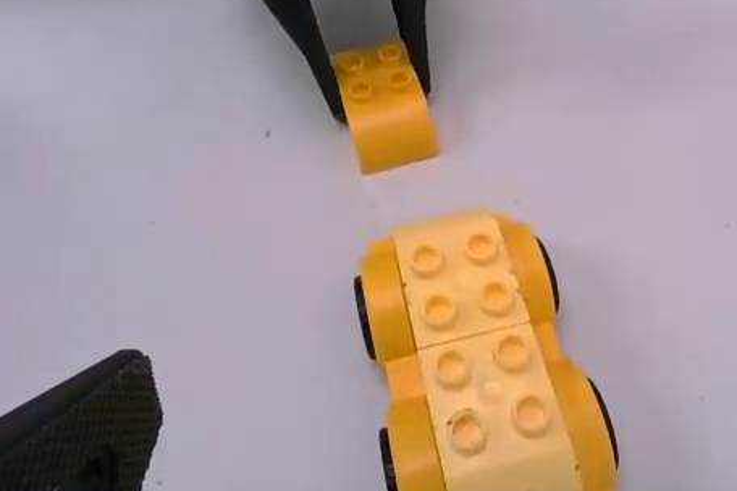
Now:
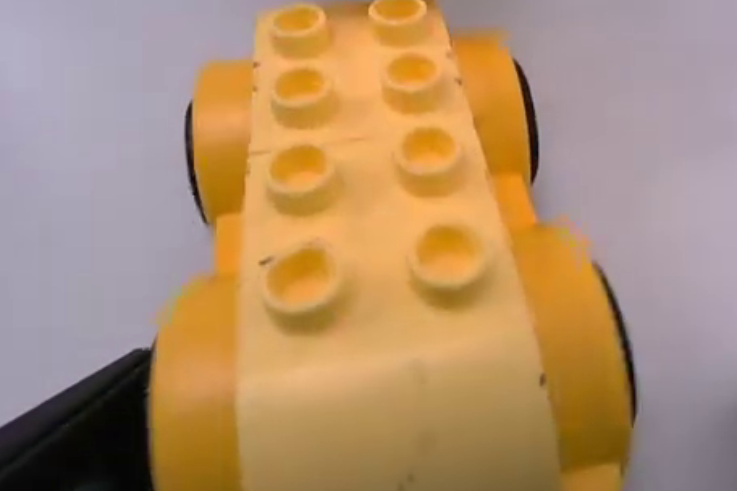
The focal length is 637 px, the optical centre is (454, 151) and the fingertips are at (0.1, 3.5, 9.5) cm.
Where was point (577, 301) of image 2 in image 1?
[587, 413]
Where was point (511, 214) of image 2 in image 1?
[550, 358]
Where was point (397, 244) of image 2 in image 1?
[504, 404]
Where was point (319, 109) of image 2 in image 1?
[450, 322]
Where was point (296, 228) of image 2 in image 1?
[454, 398]
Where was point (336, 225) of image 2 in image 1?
[473, 394]
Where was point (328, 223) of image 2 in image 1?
[469, 393]
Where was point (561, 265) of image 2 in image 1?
[579, 396]
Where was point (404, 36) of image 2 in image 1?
[486, 264]
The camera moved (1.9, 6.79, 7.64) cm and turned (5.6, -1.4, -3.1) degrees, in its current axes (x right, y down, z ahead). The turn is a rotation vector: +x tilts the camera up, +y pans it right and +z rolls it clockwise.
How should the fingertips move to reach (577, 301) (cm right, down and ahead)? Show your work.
In image 1: (587, 413)
Lens distortion: small
With the camera's turn undone = (587, 413) rotated by (-5.6, 1.4, 3.1) degrees = (593, 498)
Parallax in y = 498 - 301 = 197 px
Pixels from centre = 498 - 151 = 347 px
Depth = (focal length × move down - pixels from centre × move ahead) / parallax = (637 × 6.79 - 347 × 7.64) / 197 = (4325.23 - 2651.08) / 197 = 1674.15 / 197 = 8.5 cm
Right of the camera = (x - centre x) × depth / focal length = (577 - 454) × 8.5 / 637 = 1.6 cm
Down from the camera = (y - centre y) × depth / focal length = (301 - 151) × 8.5 / 637 = 2.0 cm
Offset = (right, down, depth) - fingertips = (1.6, 2.0, 8.5) - (0.1, 3.5, 9.5) = (1.5, -1.5, -1.0) cm
Would closing now pinch that exact spot? maybe
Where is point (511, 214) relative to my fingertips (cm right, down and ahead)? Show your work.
In image 1: (550, 358)
Lens distortion: small
With the camera's turn undone = (550, 358) rotated by (-5.6, 1.4, 3.1) degrees = (556, 436)
Parallax in y = 436 - 214 = 222 px
Pixels from centre = 436 - 151 = 285 px
Depth = (focal length × move down - pixels from centre × move ahead) / parallax = (637 × 6.79 - 285 × 7.64) / 222 = (4325.23 - 2177.4) / 222 = 2147.83 / 222 = 9.7 cm
Right of the camera = (x - centre x) × depth / focal length = (511 - 454) × 9.7 / 637 = 0.9 cm
Down from the camera = (y - centre y) × depth / focal length = (214 - 151) × 9.7 / 637 = 1.0 cm
Offset = (right, down, depth) - fingertips = (0.9, 1.0, 9.7) - (0.1, 3.5, 9.5) = (0.8, -2.5, 0.2) cm
Would closing now pinch that exact spot? no
